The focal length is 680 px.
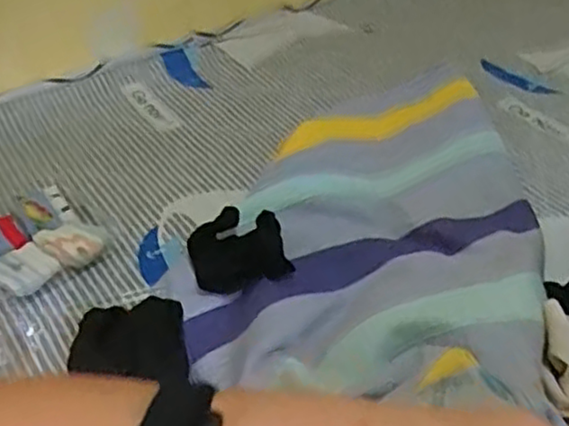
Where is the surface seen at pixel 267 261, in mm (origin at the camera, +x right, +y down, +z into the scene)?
(-15, 44, 617)

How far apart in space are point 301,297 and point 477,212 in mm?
225

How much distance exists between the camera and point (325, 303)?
23.64 inches

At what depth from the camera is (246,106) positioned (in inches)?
35.01

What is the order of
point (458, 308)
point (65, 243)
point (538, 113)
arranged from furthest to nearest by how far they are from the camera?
point (538, 113) > point (65, 243) > point (458, 308)

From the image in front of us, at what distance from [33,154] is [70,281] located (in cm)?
24.8

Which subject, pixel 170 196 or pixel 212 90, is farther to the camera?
pixel 212 90

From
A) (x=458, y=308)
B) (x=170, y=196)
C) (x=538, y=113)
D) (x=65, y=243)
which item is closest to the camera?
(x=458, y=308)

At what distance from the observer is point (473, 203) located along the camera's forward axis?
705 millimetres

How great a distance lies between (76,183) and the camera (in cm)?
76.4

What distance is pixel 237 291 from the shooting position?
0.608 meters

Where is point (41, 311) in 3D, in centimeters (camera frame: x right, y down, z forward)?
(-22.1, 9.0, 62.9)

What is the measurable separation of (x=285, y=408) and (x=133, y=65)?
739mm

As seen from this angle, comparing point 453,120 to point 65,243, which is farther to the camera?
point 453,120

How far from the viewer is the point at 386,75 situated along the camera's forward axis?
93.0 centimetres

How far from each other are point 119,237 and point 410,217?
29.3cm

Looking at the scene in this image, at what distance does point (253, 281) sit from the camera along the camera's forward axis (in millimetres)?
610

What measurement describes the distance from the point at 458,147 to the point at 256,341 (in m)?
0.349

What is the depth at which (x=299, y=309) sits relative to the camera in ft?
1.940

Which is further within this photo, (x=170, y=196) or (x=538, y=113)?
(x=538, y=113)

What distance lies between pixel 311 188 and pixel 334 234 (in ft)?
0.197

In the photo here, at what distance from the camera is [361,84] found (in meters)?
0.925

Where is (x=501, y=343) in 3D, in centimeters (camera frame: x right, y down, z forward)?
(16.9, 10.2, 52.7)
